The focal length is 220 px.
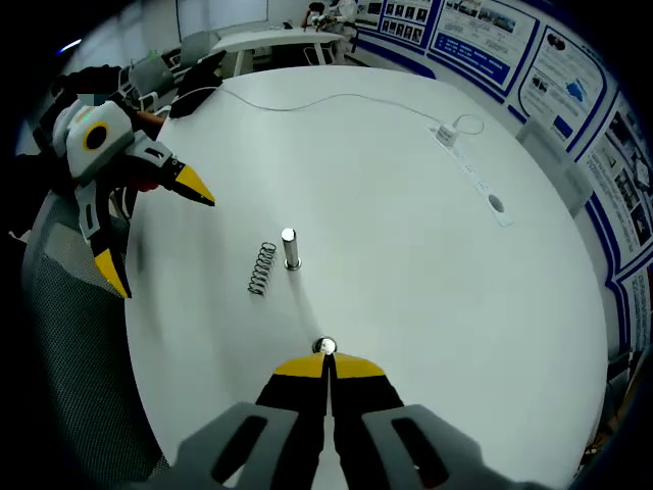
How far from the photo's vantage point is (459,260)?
24.0 cm

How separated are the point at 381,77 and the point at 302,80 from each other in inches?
11.30

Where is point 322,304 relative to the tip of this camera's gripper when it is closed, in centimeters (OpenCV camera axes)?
(-1.1, -1.1, 7.6)

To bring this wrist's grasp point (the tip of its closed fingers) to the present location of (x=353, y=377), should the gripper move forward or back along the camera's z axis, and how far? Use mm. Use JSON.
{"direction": "back", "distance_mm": 39}

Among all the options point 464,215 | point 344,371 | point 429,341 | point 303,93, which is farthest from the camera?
point 303,93

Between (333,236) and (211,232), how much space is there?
0.463ft

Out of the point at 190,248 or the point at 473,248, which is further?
the point at 473,248

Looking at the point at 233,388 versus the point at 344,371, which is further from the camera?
the point at 233,388

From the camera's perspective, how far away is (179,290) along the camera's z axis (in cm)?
18.8

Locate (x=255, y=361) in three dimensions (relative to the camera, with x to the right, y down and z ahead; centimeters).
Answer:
(-6.8, 10.0, 17.0)

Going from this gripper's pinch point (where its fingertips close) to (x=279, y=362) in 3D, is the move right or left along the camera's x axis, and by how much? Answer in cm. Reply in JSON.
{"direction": "left", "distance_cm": 5.0}

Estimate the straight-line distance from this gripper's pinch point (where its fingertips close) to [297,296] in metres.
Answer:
0.09

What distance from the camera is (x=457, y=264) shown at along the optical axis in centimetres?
23.7

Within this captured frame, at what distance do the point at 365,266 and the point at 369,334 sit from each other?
70 mm

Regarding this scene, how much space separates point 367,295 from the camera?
0.21 metres

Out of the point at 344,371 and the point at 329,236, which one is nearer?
the point at 344,371

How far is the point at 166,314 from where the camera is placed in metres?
0.17

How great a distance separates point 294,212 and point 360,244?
0.08 metres

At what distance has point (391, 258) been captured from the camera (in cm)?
23.1

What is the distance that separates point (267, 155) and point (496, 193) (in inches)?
16.60

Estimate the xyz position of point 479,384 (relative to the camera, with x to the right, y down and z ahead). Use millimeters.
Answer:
(174, 155, 171)

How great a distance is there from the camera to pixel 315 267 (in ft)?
0.71

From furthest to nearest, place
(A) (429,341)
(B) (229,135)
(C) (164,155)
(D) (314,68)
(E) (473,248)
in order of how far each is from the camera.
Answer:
(D) (314,68), (B) (229,135), (E) (473,248), (A) (429,341), (C) (164,155)

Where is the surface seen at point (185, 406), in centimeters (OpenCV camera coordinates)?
(-14.5, 15.4, 13.5)

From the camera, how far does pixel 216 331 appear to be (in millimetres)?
177

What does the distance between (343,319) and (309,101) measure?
43.1cm

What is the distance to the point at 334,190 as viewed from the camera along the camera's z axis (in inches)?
10.45
